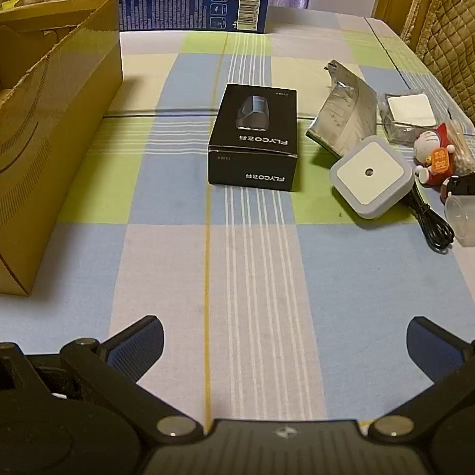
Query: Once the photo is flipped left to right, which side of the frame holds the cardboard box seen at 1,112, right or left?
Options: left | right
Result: right
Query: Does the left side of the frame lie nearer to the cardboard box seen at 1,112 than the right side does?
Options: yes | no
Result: yes
